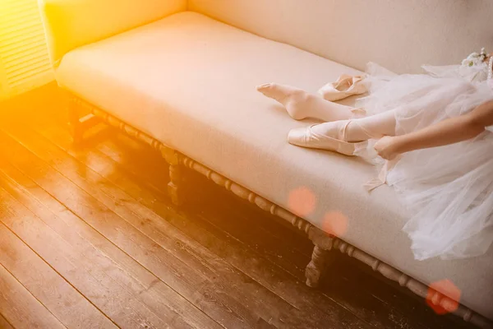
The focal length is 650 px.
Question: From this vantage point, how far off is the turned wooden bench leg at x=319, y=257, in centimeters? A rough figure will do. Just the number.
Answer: 199

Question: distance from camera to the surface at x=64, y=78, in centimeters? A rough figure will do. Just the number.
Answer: 234

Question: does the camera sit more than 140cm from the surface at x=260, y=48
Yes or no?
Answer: Yes.

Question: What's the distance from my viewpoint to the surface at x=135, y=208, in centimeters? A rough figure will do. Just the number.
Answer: 230

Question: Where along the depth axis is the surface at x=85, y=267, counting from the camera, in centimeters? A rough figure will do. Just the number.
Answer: 209

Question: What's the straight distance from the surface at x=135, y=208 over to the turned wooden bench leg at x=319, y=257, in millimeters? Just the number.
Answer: 696

